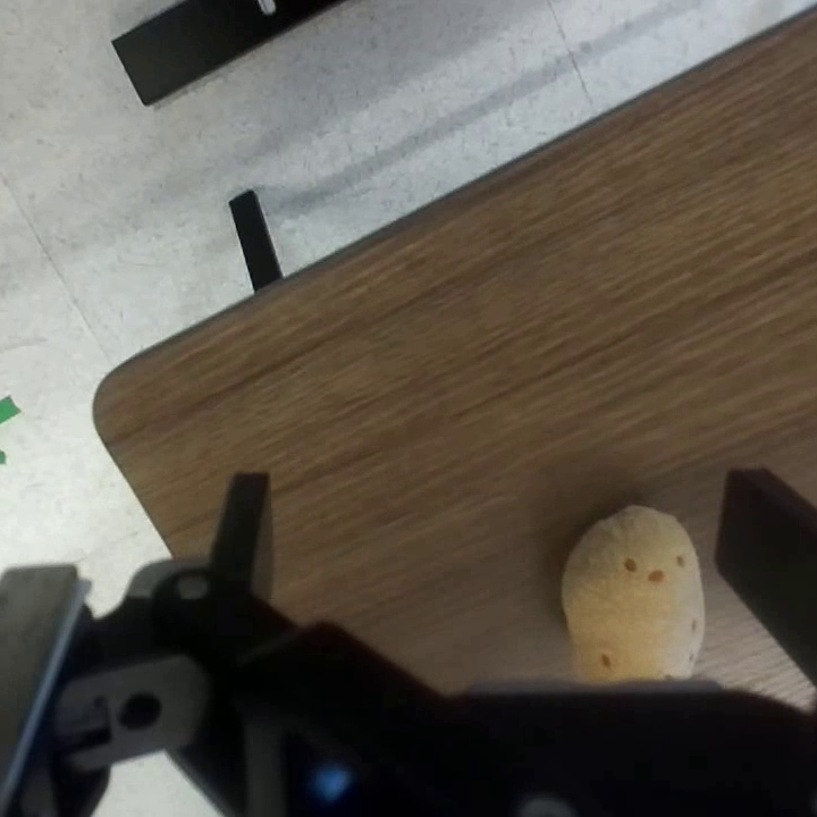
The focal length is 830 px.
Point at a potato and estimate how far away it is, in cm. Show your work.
Position in the image: (634, 597)
Edge pixels: (560, 599), (704, 588)
Apparent size = sqrt((704 - 560)**2 + (599 - 588)**2) = 144 px
Actual size ~ 4.1 cm
Distance = focal length * actual size / apparent size = 830 * 4.1 / 144 = 23.6 cm
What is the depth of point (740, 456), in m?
0.261
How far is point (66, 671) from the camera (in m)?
0.100
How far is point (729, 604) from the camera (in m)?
0.276
